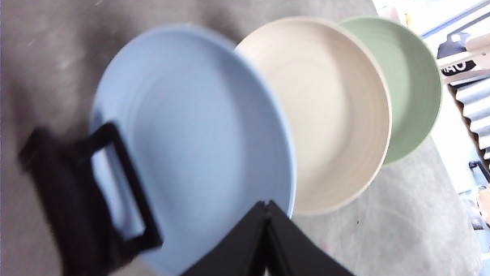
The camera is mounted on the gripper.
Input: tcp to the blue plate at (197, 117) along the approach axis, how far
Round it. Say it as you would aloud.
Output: nineteen centimetres
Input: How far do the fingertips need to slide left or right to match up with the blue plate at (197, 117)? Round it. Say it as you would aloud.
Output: six centimetres to the left
